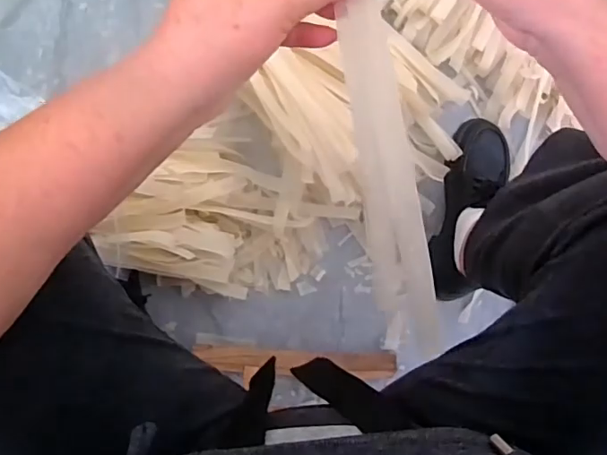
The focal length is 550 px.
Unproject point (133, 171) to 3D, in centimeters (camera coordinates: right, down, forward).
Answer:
(-7.7, -2.4, 24.0)

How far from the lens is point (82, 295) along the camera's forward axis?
338 millimetres

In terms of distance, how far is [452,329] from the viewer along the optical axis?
0.765 m

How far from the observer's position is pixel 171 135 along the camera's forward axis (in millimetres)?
242

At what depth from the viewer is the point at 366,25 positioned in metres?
0.277

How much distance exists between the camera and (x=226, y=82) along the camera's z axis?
0.769ft

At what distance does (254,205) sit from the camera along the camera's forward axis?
68.0 cm

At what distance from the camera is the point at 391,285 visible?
0.335 meters

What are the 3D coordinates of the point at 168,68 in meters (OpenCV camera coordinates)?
(-0.058, -0.067, 0.224)

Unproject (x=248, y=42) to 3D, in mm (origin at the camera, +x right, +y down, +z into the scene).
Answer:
(-24, -79, 227)

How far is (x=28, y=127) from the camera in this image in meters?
0.216

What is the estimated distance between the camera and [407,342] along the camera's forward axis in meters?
0.755
